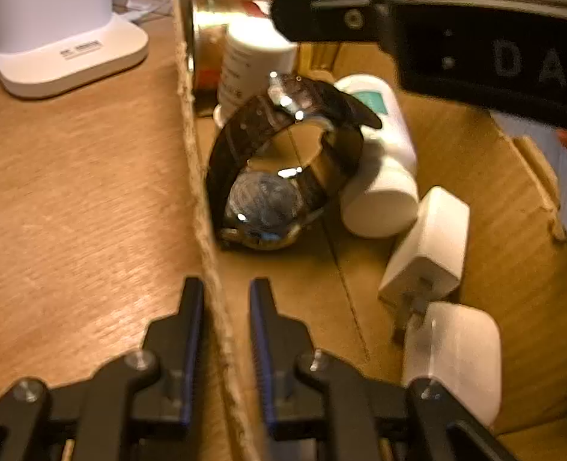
What depth does the camera see point (366, 291) at? A rough figure will do.

Approximately 15 cm.

Estimate the distance from the camera to point (87, 133). A rough figure will do.

Approximately 16 cm.

Compute the depth difference, point (256, 260) minus point (26, 372). A rough figure will do.

Approximately 5 cm.

Find the depth of point (301, 174). A rough figure will do.

Approximately 16 cm.

Tell me the distance from the viewpoint to point (184, 298). A rough figure will do.

Approximately 11 cm.

What depth would a depth sensor at the camera report for point (338, 274)? A rough figure will do.

Approximately 16 cm.

How far apart are point (26, 372) and point (87, 133) in real space, point to point? A rough figure will do.

Approximately 12 cm.

how far is it point (366, 291) to point (256, 260)
A rough figure will do.

Approximately 5 cm.

